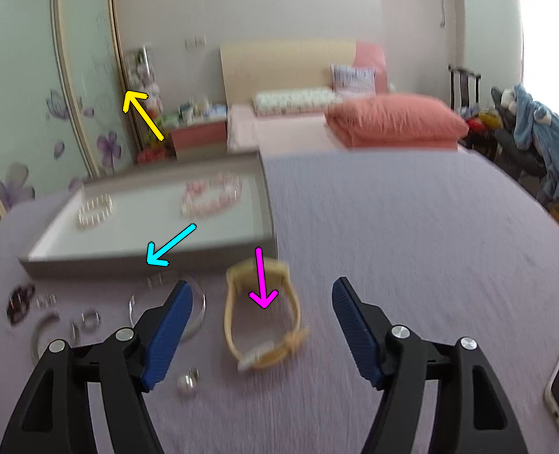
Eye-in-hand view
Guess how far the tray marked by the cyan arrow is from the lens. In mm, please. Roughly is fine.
196 mm, roughly.
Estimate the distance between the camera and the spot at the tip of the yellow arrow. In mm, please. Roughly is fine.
About 1682 mm.
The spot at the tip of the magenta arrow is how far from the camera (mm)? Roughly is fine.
I'd estimate 196 mm.
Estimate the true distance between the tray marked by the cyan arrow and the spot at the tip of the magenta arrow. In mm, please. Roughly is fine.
Roughly 105 mm in a straight line.
